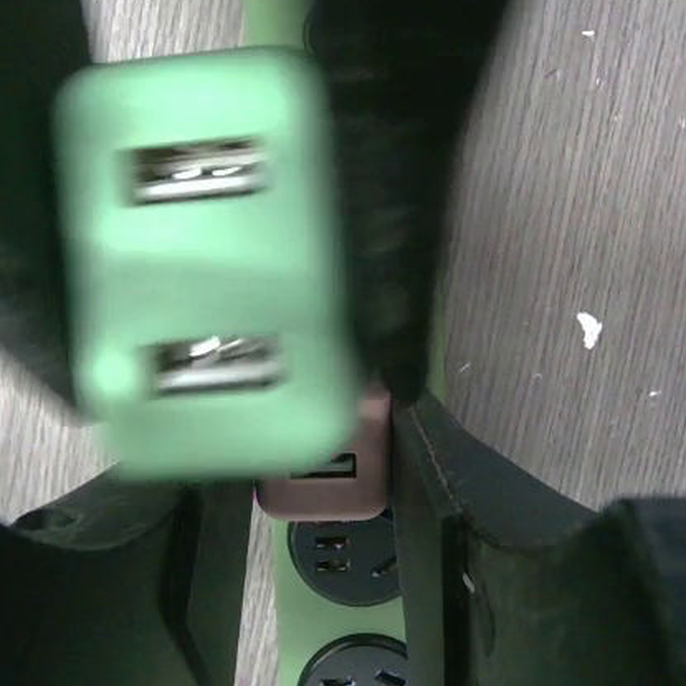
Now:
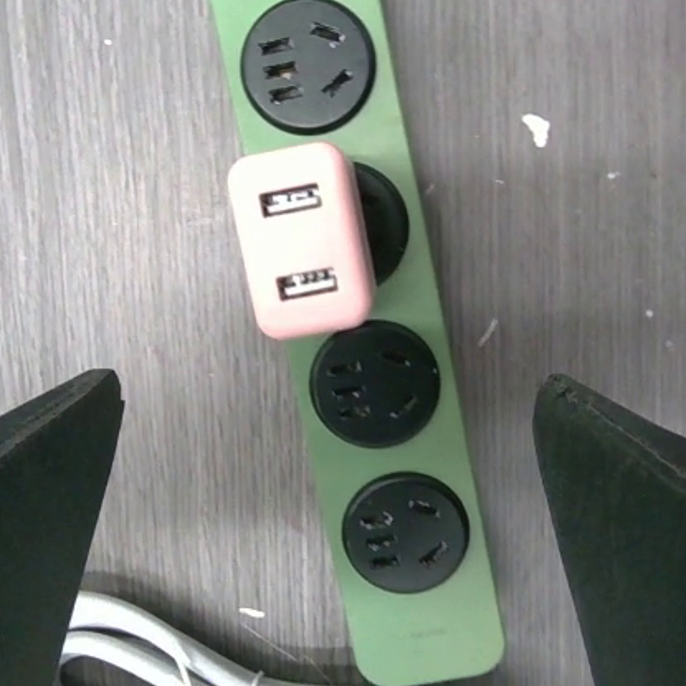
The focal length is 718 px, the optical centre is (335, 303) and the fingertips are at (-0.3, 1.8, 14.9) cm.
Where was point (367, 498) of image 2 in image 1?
[332, 656]
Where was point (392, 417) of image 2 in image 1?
[373, 577]
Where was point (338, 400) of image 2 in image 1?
[317, 549]
